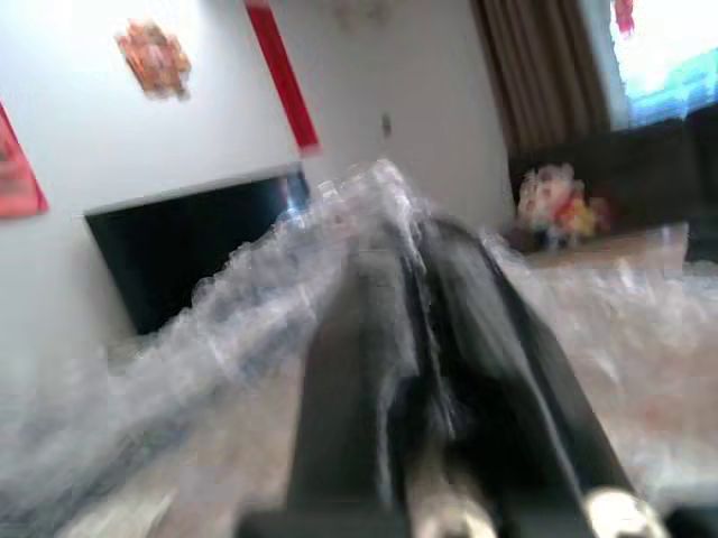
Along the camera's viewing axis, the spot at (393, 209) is 9.2 cm out.
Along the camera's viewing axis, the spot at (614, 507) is 5.8 cm out.
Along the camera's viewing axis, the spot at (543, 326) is 6.4 cm out.
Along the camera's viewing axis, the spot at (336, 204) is 11.4 cm out.
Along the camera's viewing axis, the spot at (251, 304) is 10.9 cm out.
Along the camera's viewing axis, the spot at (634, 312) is 9.4 cm out.
